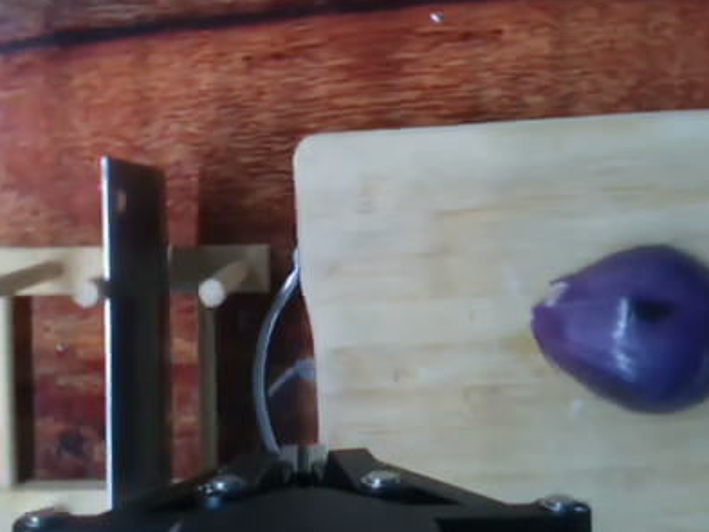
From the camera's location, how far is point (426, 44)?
1.254 feet

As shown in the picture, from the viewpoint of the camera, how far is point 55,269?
1.191ft

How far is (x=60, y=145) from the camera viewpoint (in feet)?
1.248

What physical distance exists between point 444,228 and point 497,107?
65 millimetres

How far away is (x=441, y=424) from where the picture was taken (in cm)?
37.8

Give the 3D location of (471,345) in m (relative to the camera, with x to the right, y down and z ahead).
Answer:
(0.053, 0.036, 0.375)

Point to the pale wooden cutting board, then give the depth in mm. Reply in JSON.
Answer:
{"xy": [460, 246], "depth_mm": 372}

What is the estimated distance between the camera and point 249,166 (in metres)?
0.383

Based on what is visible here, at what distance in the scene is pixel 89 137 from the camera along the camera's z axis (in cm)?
38.1

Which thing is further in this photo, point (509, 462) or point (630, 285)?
point (509, 462)

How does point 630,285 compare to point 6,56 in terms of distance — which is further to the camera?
point 6,56

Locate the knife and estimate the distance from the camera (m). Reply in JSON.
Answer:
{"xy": [136, 318], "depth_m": 0.318}

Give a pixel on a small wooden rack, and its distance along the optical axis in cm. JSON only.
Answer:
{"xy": [8, 282], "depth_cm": 30.5}

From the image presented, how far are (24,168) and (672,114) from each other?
0.988 feet

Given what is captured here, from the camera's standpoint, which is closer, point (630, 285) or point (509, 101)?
point (630, 285)

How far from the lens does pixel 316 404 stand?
1.279 ft

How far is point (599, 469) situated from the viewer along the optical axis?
1.249ft

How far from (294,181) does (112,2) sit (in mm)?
122

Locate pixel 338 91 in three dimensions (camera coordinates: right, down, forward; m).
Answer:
(-0.008, -0.083, 0.382)

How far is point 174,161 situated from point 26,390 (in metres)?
0.130

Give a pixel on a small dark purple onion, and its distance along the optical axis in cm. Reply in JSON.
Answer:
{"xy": [646, 327], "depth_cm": 34.8}
